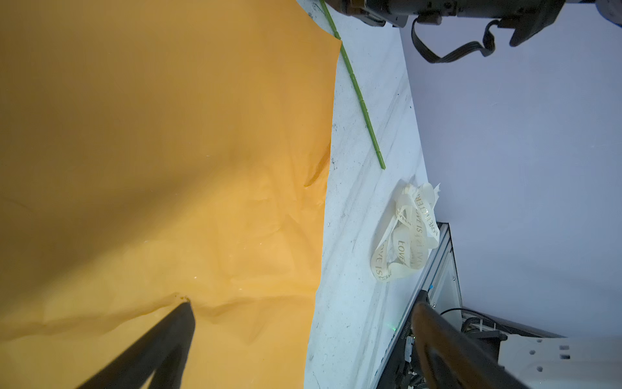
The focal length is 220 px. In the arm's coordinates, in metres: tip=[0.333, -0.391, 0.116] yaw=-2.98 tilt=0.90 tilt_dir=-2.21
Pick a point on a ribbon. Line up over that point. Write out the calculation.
Ribbon: at (407, 232)
Going straight down, the gripper lands at: (219, 276)
Gap right in the image: about 0.294 m
Gap up in the image: about 0.018 m
Image right, in the arm's axes = (cos(yaw), sin(yaw)) = (cos(-2.98), sin(-2.98)) = (-0.987, -0.161)
Image up, in the arm's axes = (-sin(yaw), cos(yaw)) = (0.161, -0.987)
Move = gap right * image right + gap up * image up = 0.294 * (-0.987, -0.161) + 0.018 * (0.161, -0.987) = (-0.287, -0.065) m
Target = tip + move = (0.333, -0.391) + (-0.287, -0.065) = (0.046, -0.456) m
Distance to move = sqrt((-0.287)^2 + (-0.065)^2) = 0.294 m
Lined up to begin with (within 0.02 m)? 0.294 >= 0.02, so no
